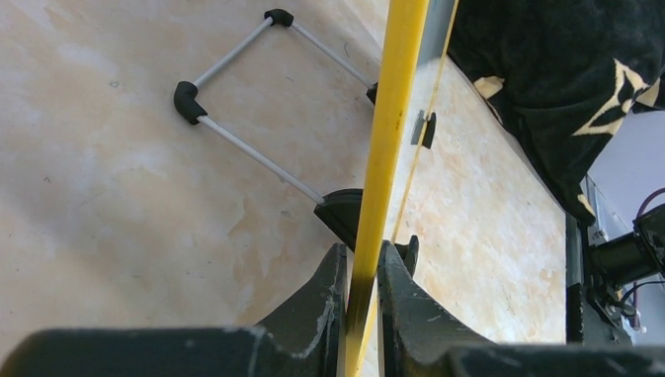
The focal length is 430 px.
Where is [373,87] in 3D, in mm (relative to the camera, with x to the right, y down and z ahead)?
(38, -93, 394)

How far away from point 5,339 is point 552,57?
0.61m

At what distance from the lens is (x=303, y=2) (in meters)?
0.39

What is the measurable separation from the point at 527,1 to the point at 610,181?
1.560 ft

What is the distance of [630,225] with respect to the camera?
2.747 feet

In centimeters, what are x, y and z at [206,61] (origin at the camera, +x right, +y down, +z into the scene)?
(-7.8, -7.8, 27.0)

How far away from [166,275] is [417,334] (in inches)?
5.67

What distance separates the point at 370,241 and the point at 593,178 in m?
0.89

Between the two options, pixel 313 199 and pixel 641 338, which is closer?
pixel 313 199

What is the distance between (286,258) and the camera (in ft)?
0.78

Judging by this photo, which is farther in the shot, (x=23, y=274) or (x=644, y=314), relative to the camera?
(x=644, y=314)

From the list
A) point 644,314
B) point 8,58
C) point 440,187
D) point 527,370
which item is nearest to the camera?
point 527,370

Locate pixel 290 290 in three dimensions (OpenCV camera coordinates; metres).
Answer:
(-0.022, 0.054, 0.228)

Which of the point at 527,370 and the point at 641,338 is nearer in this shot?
the point at 527,370

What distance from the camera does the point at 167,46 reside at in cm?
25.6

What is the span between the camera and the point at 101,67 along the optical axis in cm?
22.1

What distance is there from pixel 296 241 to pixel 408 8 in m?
0.18

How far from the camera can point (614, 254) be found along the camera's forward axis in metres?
0.54

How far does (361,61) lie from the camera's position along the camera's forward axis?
1.340ft

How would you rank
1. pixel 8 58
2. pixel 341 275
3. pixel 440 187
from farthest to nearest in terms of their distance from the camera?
pixel 440 187 → pixel 8 58 → pixel 341 275

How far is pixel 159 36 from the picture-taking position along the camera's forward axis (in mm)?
256

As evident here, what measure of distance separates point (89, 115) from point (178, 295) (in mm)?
93

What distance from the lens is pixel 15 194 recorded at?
16.9cm
